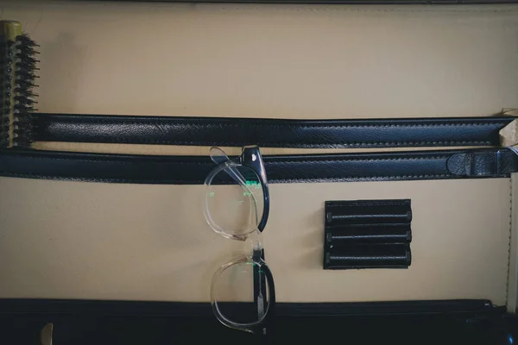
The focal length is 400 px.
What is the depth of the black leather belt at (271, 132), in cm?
32.0
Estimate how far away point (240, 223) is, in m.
0.31
